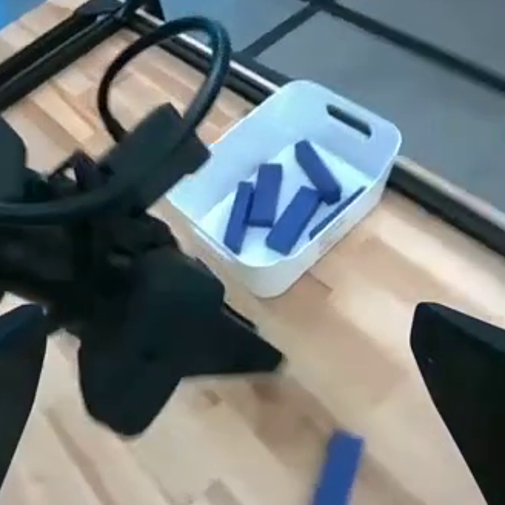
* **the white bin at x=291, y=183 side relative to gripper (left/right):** right
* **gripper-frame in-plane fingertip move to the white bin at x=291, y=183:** right 94 mm, down 71 mm
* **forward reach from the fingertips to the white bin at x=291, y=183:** 426 mm
